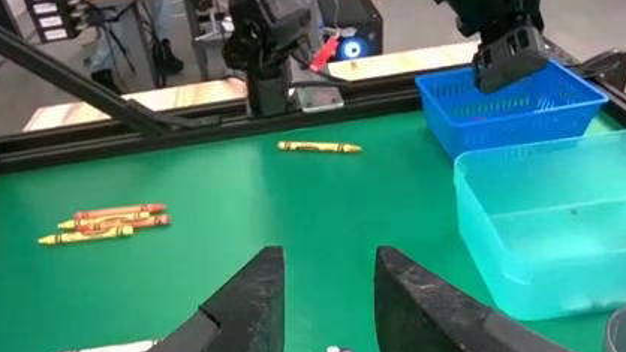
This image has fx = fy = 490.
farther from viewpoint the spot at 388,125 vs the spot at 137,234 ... The spot at 388,125
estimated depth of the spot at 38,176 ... 568 mm
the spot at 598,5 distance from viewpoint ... 3243 mm
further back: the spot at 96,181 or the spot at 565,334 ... The spot at 96,181
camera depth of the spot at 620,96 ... 547 mm
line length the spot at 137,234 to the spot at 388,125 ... 307 mm
